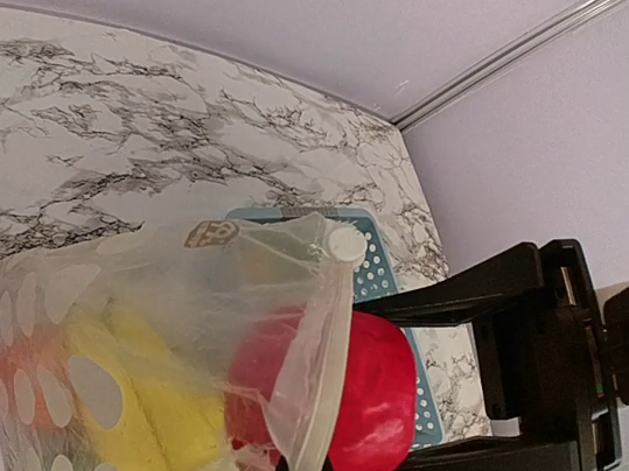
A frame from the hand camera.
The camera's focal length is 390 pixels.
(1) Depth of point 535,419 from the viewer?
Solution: About 136 mm
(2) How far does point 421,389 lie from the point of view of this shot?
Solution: About 414 mm
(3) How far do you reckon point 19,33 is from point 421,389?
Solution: About 612 mm
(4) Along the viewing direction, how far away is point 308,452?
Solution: About 79 mm
